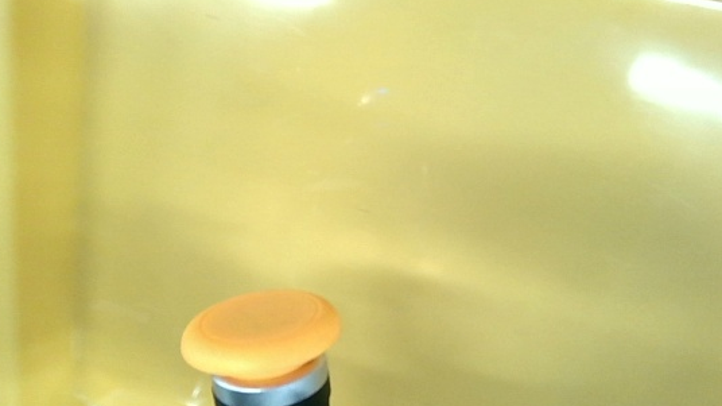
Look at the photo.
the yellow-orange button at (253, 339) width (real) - 4.0 cm
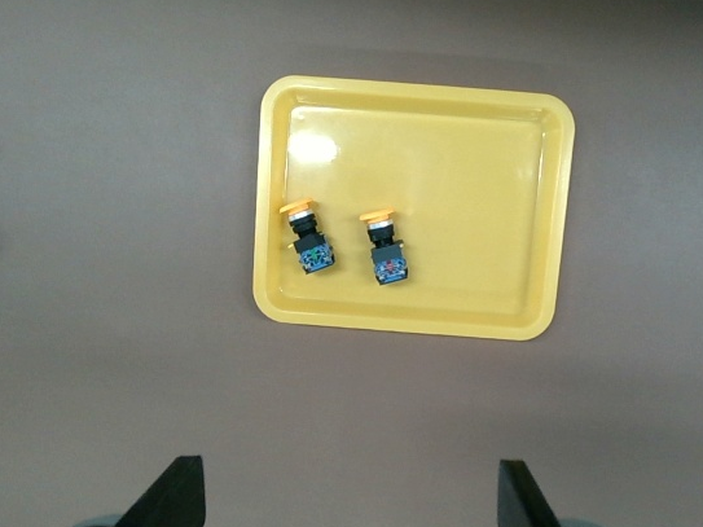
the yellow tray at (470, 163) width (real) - 33.4 cm
